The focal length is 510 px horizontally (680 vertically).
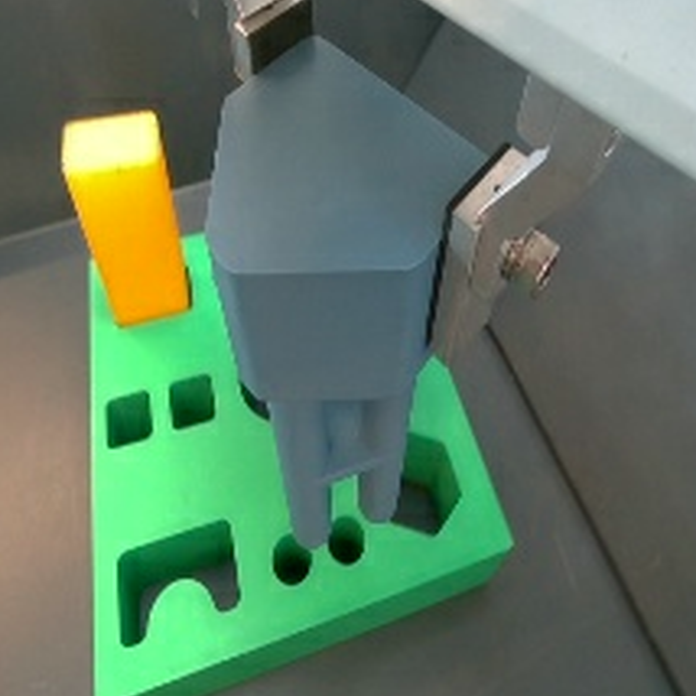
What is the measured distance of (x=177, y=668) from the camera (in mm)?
254

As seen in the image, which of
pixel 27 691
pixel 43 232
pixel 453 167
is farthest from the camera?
pixel 43 232

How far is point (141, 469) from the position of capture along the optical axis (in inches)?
11.75

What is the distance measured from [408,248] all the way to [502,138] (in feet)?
1.21

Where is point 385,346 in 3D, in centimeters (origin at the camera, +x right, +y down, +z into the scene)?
(0.9, 0.0, 12.9)

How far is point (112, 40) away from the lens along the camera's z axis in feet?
1.30

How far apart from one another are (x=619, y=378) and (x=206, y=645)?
0.965 ft

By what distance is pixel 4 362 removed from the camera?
38.0 centimetres

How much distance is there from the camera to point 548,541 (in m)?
0.35

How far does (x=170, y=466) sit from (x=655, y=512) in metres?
0.31

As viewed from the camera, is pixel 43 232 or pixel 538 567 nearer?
pixel 538 567

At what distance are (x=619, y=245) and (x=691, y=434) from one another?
0.11 metres

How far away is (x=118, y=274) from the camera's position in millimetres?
313

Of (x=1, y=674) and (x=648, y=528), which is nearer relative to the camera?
(x=1, y=674)

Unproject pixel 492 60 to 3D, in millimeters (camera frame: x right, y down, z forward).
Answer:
(131, -195, 454)

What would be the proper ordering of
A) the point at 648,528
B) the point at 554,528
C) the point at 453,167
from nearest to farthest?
1. the point at 453,167
2. the point at 648,528
3. the point at 554,528

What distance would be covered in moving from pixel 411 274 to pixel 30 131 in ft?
1.37

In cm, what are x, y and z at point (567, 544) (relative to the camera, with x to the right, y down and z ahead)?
(15.1, 10.2, 35.3)

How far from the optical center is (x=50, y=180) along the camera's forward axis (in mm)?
427

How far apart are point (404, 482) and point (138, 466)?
17.6cm

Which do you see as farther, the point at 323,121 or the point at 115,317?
the point at 115,317

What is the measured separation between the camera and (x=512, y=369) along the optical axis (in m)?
0.41

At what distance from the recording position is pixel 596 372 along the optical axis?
36.5 centimetres
